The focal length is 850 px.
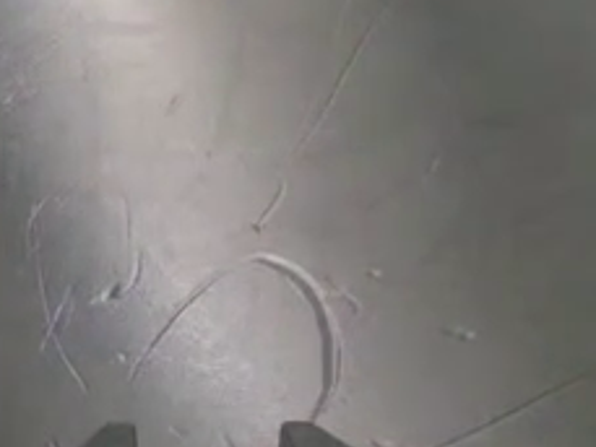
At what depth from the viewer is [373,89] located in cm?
13.6

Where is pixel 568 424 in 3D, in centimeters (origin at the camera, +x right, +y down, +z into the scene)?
(3.0, 2.3, 10.0)

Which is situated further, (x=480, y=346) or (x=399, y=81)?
(x=399, y=81)

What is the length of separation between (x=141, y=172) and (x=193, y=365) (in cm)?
3.8

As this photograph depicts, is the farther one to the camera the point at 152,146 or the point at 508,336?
the point at 152,146

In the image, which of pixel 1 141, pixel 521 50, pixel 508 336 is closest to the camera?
pixel 508 336

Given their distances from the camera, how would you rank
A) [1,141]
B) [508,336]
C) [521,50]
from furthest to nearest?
1. [1,141]
2. [521,50]
3. [508,336]

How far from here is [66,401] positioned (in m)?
0.125

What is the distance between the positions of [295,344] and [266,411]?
0.033ft

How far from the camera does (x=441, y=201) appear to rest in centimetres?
11.9

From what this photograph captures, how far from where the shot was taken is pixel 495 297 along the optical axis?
11.0cm

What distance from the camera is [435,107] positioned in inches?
5.05

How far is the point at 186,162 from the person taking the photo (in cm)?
13.9

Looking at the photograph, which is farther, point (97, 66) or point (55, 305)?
point (97, 66)

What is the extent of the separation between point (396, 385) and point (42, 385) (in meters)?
0.056

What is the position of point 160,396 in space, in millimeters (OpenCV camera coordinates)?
(-20, 25, 119)

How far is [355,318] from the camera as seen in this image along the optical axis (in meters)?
0.115

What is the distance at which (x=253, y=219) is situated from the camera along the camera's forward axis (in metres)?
0.128

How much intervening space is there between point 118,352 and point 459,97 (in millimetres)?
62

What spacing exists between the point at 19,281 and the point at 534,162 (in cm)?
8.3

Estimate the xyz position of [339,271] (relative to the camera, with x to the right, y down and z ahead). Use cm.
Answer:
(0.5, 0.7, 11.9)

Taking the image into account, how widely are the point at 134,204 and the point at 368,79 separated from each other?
0.137ft

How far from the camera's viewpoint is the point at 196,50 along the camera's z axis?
15.7cm
